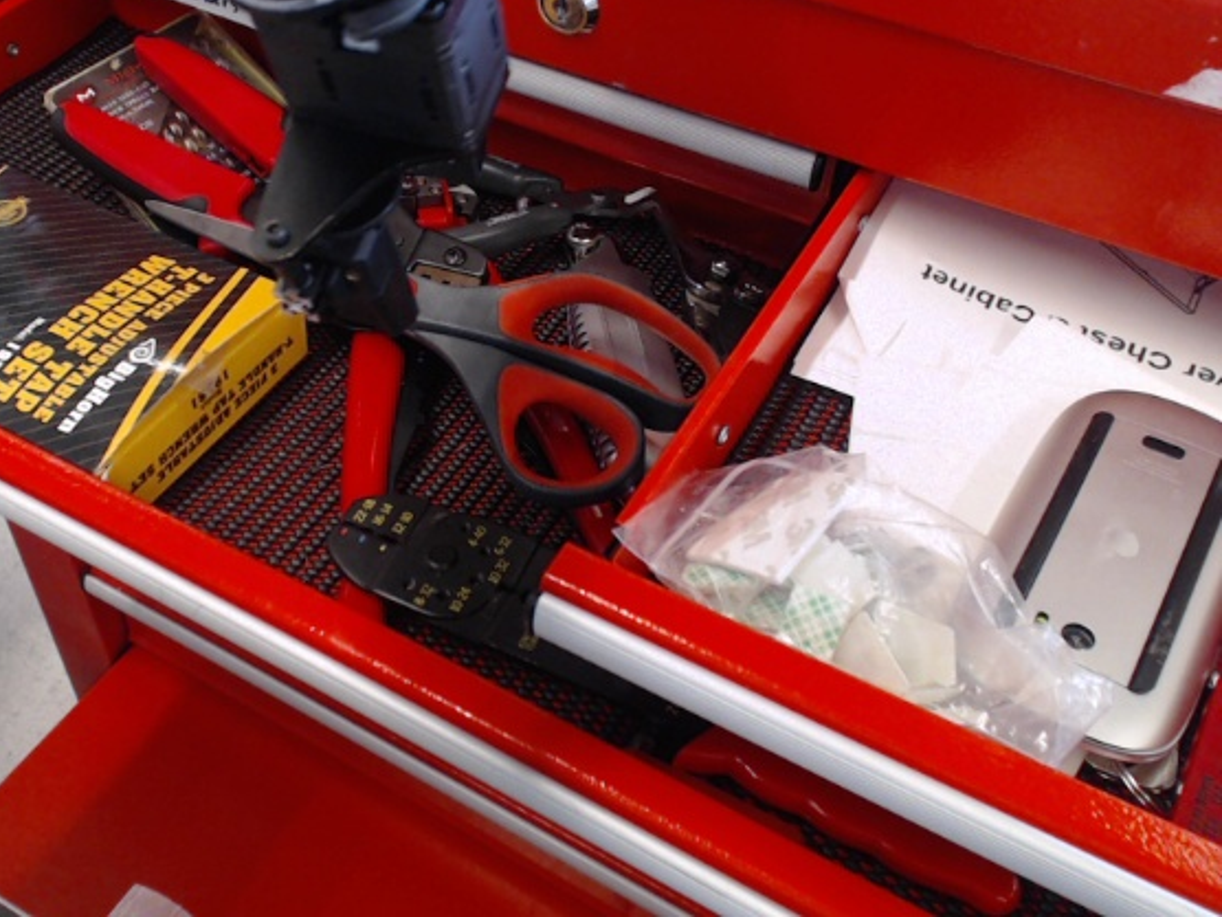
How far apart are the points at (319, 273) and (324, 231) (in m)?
0.019
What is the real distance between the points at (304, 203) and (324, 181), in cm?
0.7
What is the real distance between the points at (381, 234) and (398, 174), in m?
0.018
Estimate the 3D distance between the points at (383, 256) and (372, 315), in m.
0.017
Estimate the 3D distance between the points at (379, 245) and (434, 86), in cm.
4.4
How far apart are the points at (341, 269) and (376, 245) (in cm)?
1.0
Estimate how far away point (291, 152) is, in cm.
30.2
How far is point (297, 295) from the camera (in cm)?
30.6
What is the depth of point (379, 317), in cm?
32.3
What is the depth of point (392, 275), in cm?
32.0
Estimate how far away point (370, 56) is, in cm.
27.7
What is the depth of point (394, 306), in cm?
32.8
